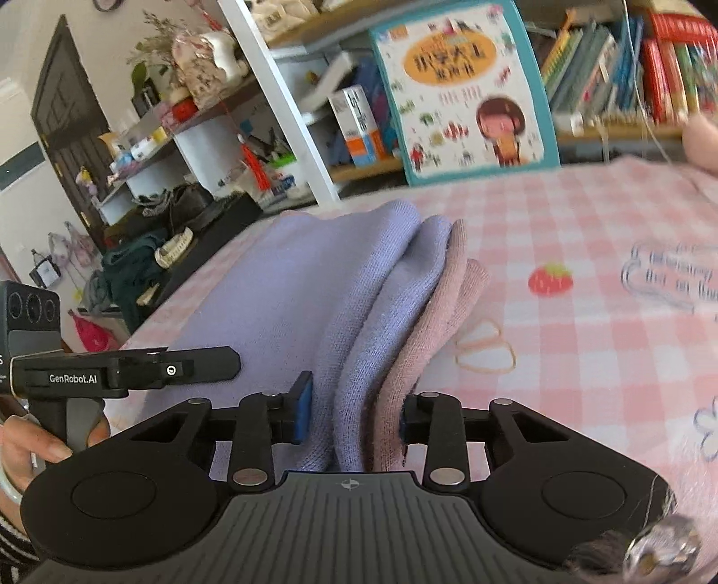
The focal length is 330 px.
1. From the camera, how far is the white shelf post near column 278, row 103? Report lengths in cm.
I'd say 51.4 centimetres.
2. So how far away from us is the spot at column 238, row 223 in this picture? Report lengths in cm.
70.8 centimetres.
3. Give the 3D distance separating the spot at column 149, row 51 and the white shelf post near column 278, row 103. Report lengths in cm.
Estimated: 55.7 centimetres.
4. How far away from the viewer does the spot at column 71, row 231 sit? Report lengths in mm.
About 1862 millimetres from the camera.
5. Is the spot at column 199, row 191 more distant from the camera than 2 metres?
Nope
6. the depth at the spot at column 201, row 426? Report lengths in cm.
Close to 7.4 centimetres.
